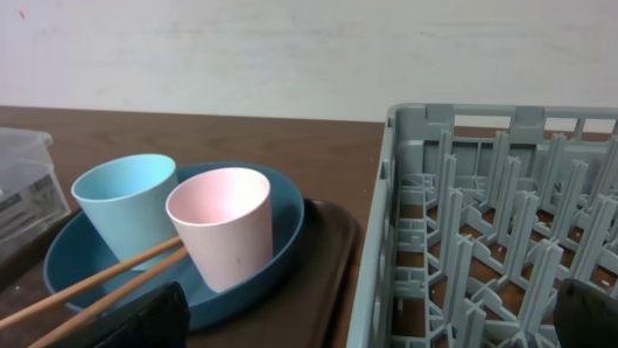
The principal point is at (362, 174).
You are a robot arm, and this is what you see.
**Assuming camera axes x right, y down, z forward, what's the position vector of the pinkish-white cup with respect to the gripper fingertips, in mm?**
(-118, -13, 217)

